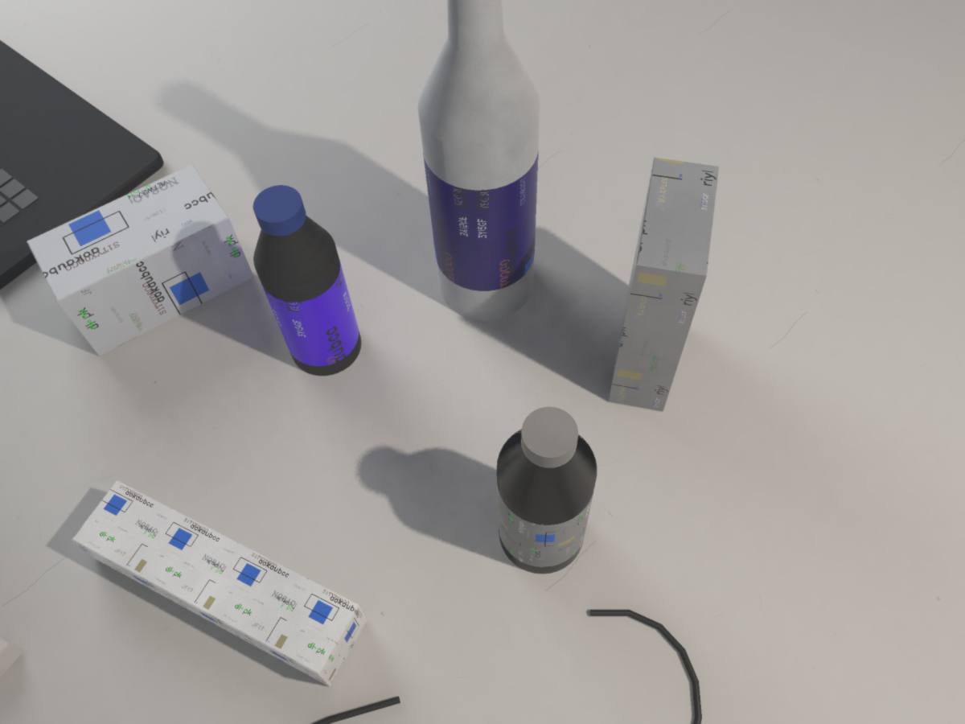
Seen from the camera, the spot at (453, 398) lies at a depth of 64.9 centimeters.
The box at pixel (664, 281) lies at roughly 50.7 centimeters from the camera.
The estimated depth of the spot at (116, 638) from the camera is 56.5 centimeters.
From the lens, the bottle at pixel (305, 284) is about 56.4 centimeters away.
Relative to the camera, the spot at (403, 309) sits at a depth of 69.1 centimeters.
The depth at the spot at (171, 270) is 65.4 centimeters.
Looking through the camera, the spot at (224, 449) is about 63.2 centimeters away.
